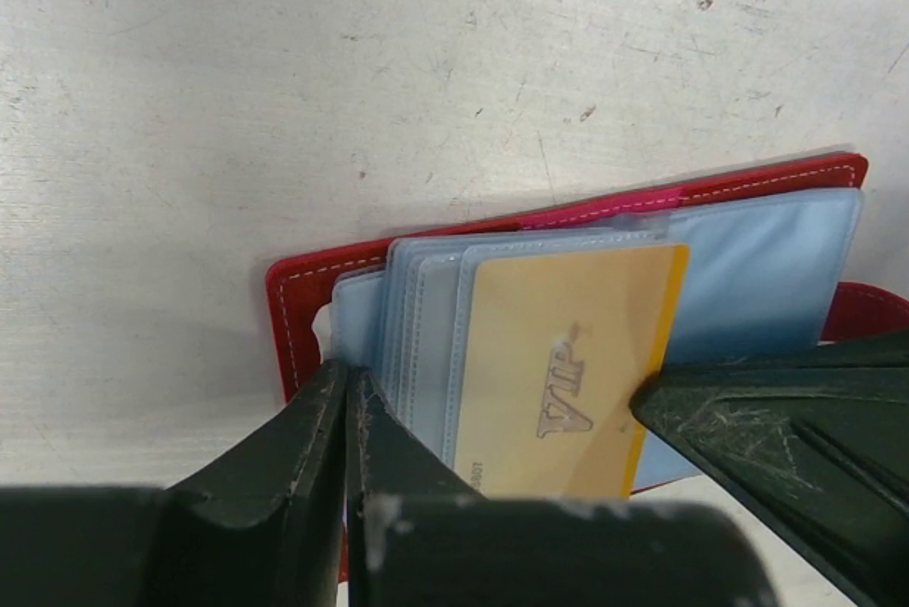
Query: If the photo were rotated 360 degrees, which side would the dark red card holder @ column 869, row 310 end up on, left or right?
Result: right
Query: Is 'go right' good advice for getting the gripper to the thin pale card @ column 573, row 310, judging by the camera view?
Result: yes
